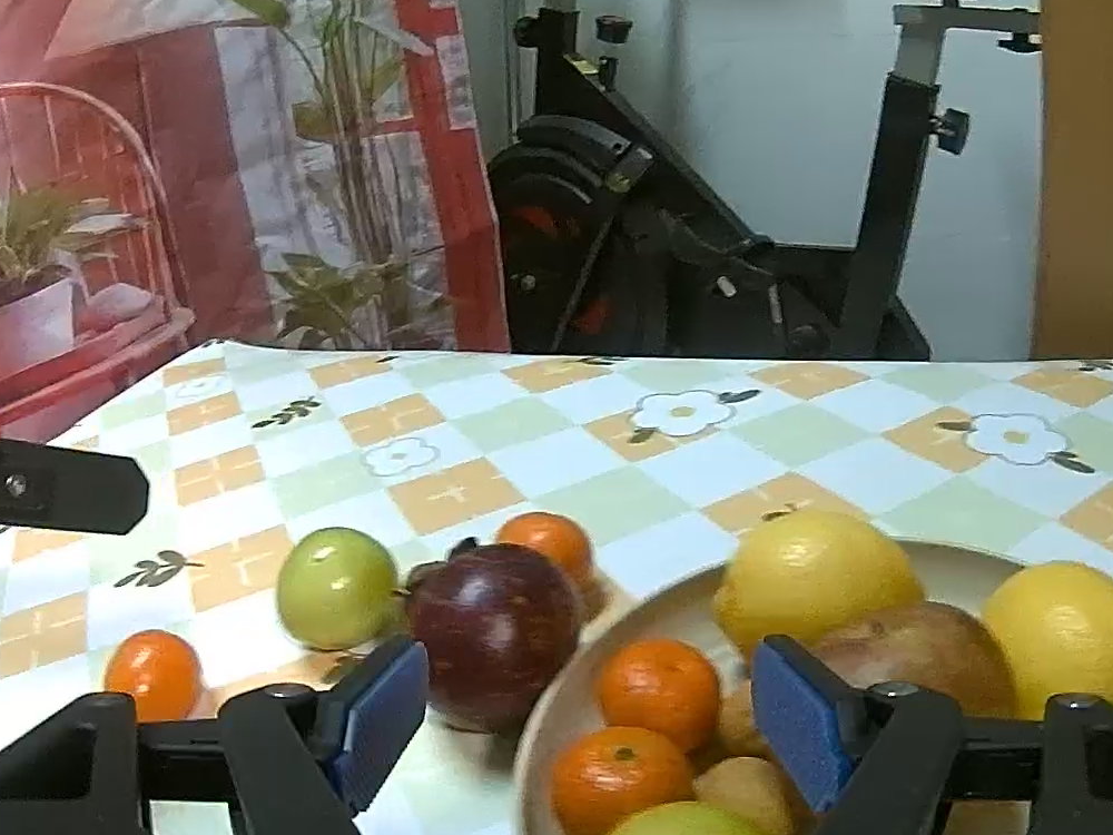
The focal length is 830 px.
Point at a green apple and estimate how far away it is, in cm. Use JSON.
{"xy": [335, 583], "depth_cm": 29.1}
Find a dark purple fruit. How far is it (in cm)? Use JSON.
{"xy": [492, 634], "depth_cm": 24.0}
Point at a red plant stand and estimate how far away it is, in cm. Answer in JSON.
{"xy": [51, 380], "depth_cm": 85.5}
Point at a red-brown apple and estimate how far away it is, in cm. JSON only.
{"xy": [923, 659], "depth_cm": 18.0}
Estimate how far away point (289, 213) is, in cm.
103.9
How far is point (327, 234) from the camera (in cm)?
108.8
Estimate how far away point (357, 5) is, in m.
1.008
